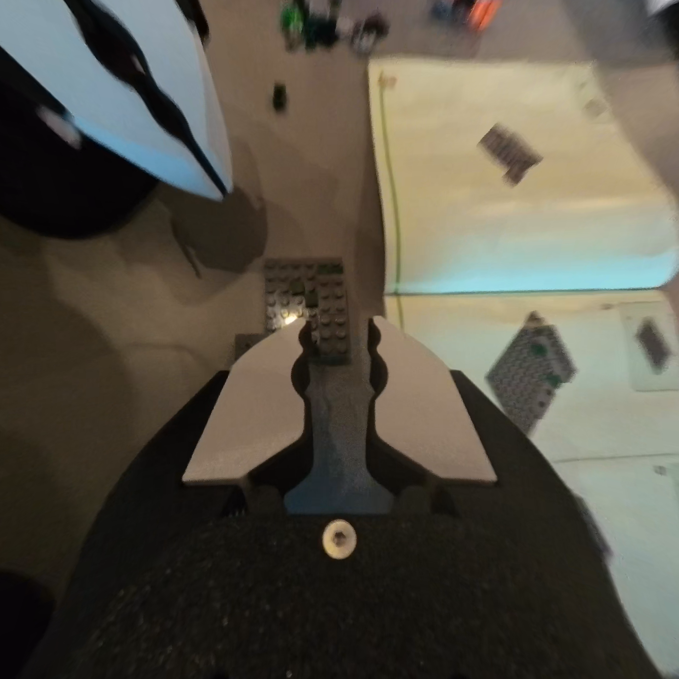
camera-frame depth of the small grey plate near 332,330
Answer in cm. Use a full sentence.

The small grey plate near 332,330 appears at a camera distance of 16 centimetres.

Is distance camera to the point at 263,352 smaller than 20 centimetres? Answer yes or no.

yes

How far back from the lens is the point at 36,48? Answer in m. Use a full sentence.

Relative to the camera, the point at 36,48 sits at a depth of 0.10 metres.

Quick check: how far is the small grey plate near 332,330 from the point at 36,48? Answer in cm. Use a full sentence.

The vector from the small grey plate near 332,330 to the point at 36,48 has a length of 15 centimetres.

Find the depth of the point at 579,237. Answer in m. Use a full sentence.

The distance from the camera to the point at 579,237 is 0.17 metres.

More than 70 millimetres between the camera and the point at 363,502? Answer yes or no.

yes

